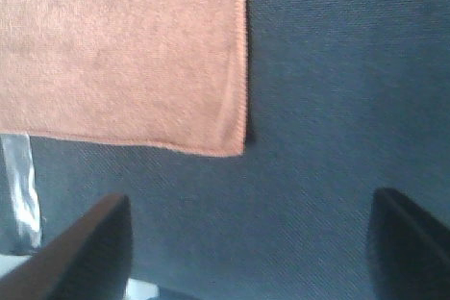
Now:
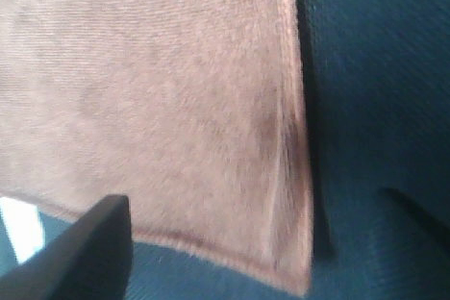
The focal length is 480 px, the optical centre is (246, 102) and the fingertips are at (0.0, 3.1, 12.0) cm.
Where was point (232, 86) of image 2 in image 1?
[204, 46]
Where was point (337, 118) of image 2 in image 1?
[264, 61]
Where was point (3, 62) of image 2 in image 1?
[32, 32]
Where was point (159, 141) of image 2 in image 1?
[150, 83]
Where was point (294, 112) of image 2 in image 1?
[240, 59]
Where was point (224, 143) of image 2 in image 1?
[195, 81]
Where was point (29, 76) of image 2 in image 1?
[53, 42]
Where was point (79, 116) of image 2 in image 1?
[91, 69]
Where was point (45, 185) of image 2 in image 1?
[53, 119]
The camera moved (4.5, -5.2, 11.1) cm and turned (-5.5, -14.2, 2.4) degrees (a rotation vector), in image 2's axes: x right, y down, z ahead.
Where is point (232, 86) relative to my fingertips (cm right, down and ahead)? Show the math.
Same point in image 1: (204, 46)
Lens distortion: small
With the camera's turn undone = (204, 46) rotated by (5.5, 14.2, -2.4) degrees = (321, -3)
Shift in x = 321 - 232 = 89 px
Pixels from centre = 321 - 246 = 75 px
Depth = (focal length * move right - pixels from centre * move ahead) / shift = (480 * 4.5 - 75 * 11.1) / 89 = (2160 - 832.5) / 89 = 1327.5 / 89 = 14.9 cm
Right of the camera = (x - centre x) * depth / focal length = (232 - 246) * 14.9 / 480 = -0.4 cm
Down from the camera = (y - centre y) * depth / focal length = (86 - 102) * 14.9 / 480 = -0.5 cm
From the fingertips = (right, down, depth) - fingertips = (-0.4, -0.5, 14.9) - (0.0, 3.1, 12.0) = (-0.4, -3.6, 2.9) cm
Between the fingers? no
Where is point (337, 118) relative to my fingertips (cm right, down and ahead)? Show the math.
Same point in image 1: (264, 61)
Lens distortion: small
With the camera's turn undone = (264, 61) rotated by (5.5, 14.2, -2.4) degrees = (385, 8)
Shift in y = 8 - 118 = -110 px
Pixels from centre = 8 - 102 = -94 px
Depth = (focal length * move down - pixels from centre * move ahead) / shift = (480 * (-5.2) - (-94) * 11.1) / (-110) = (-2496 - (-1043.4)) / (-110) = -1452.6 / (-110) = 13.2 cm
Right of the camera = (x - centre x) * depth / focal length = (337 - 246) * 13.2 / 480 = 2.5 cm
Down from the camera = (y - centre y) * depth / focal length = (118 - 102) * 13.2 / 480 = 0.4 cm
From the fingertips = (right, down, depth) - fingertips = (2.5, 0.4, 13.2) - (0.0, 3.1, 12.0) = (2.5, -2.7, 1.2) cm
Between the fingers? no
